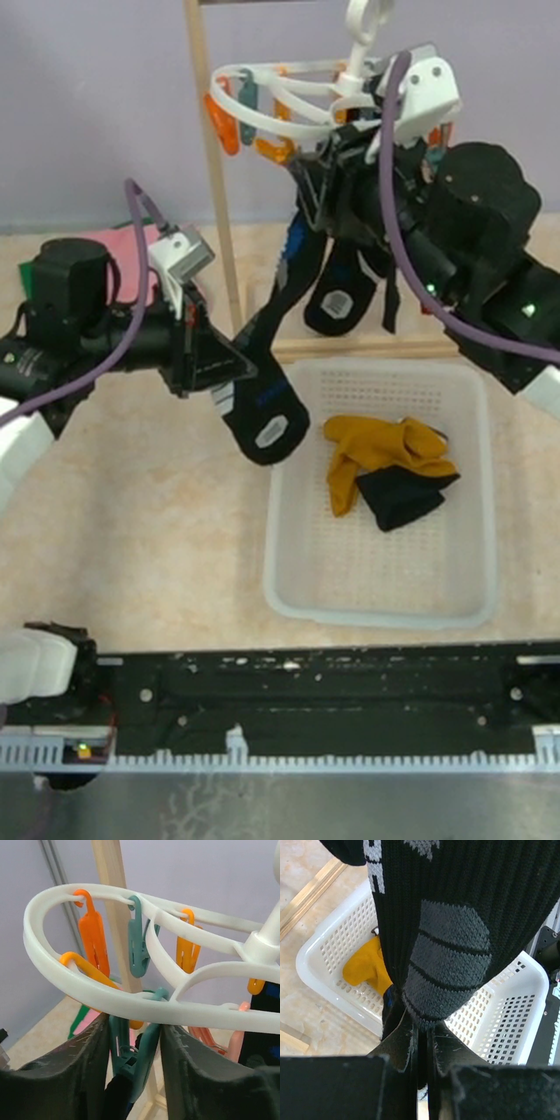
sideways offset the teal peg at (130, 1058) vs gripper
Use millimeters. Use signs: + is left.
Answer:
2
